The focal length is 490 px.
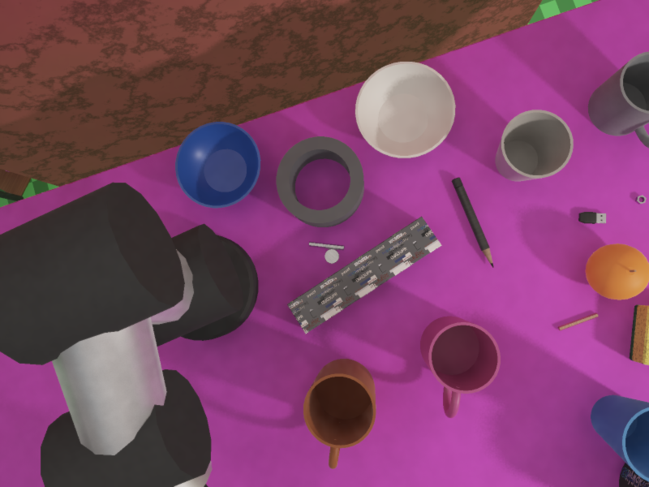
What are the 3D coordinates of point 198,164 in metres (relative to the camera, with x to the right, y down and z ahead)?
(-0.169, -0.106, 0.662)

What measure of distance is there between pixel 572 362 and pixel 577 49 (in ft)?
1.305

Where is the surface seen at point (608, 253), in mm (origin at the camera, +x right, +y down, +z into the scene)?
(326, 12, 567)

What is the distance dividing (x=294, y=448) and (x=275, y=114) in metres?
0.439

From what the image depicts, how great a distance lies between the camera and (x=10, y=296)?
13.06 inches

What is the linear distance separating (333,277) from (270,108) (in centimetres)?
57.9

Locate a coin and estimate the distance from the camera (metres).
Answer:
[332,256], 0.644 metres

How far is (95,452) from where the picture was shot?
0.422 m

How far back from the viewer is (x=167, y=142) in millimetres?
1068

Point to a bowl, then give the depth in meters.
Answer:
(405, 109), 0.647 meters

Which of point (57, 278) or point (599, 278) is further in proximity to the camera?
point (599, 278)

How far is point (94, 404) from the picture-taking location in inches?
15.50

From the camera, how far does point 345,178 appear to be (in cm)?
65.2

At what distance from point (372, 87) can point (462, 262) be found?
0.252 m

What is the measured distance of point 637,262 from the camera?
55.3 cm

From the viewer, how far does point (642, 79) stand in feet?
1.976

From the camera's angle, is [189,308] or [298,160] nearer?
[189,308]

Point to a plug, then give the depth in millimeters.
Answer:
(591,217), 611 millimeters

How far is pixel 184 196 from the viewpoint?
0.671 m
